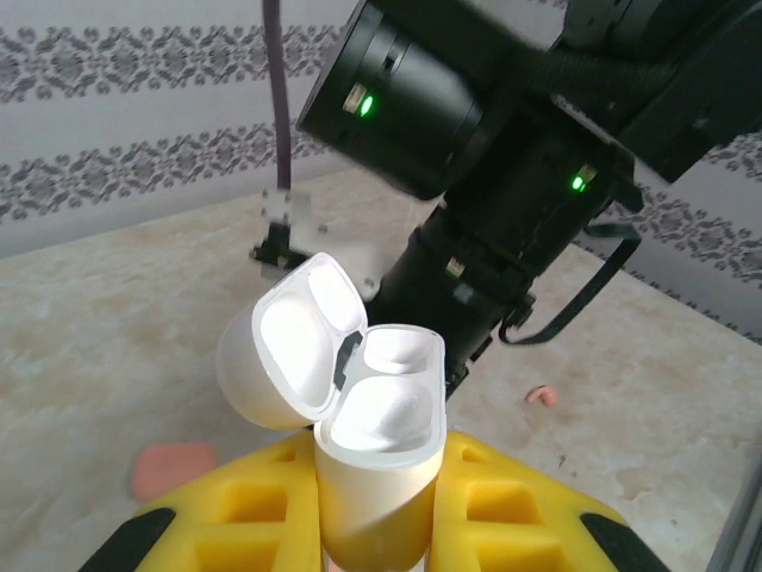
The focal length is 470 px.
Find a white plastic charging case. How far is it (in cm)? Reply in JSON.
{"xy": [303, 362], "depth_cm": 7.9}
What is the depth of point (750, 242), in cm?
65.0
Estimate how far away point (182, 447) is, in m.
0.376
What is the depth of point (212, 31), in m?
0.591
